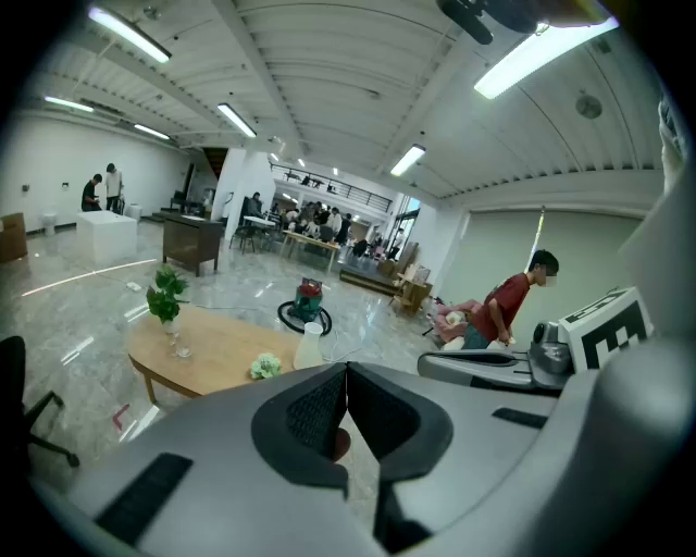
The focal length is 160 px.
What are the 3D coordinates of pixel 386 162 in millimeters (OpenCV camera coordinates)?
(867, -2592, 3089)

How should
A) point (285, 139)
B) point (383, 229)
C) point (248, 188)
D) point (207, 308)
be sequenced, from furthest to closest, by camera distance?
point (383, 229)
point (248, 188)
point (285, 139)
point (207, 308)

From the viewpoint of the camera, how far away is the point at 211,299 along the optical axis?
5.042 ft

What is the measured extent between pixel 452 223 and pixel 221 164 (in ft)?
24.60

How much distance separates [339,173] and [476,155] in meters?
4.51

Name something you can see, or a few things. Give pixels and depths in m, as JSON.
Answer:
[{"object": "vase", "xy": [310, 347], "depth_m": 0.693}, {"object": "flowers", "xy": [264, 368], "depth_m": 0.588}]

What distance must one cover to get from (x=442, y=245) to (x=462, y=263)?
75.2cm

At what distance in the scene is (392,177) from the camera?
3906 mm

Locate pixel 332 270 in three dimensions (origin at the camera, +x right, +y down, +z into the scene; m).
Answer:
(-0.390, -0.301, 4.411)

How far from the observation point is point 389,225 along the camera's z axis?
5605 millimetres

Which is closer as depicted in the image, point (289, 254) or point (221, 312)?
point (221, 312)

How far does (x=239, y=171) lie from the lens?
3961 mm

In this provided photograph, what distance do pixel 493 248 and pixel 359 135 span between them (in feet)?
11.04

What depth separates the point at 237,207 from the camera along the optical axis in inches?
156.34

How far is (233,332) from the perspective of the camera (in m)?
0.76

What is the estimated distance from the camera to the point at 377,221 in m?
5.77

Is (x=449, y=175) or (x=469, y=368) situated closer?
(x=469, y=368)

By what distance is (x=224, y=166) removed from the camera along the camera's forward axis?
3.78 metres
